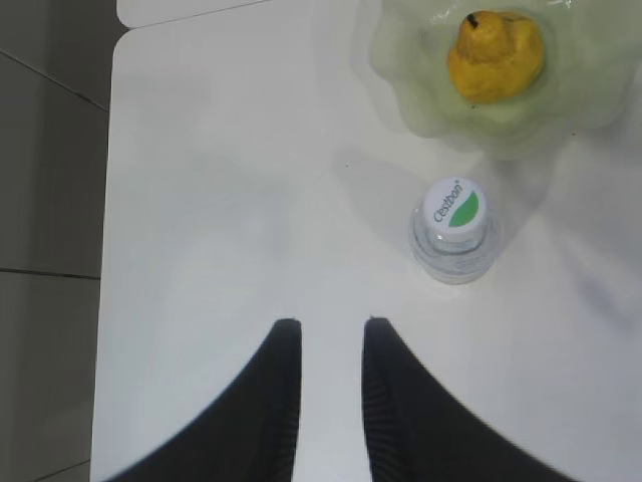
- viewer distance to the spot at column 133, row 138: 53.7 cm
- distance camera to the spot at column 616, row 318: 38.0 cm
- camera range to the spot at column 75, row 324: 105.3 cm
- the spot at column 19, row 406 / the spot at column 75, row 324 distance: 19.1 cm
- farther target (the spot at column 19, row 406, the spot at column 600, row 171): The spot at column 19, row 406
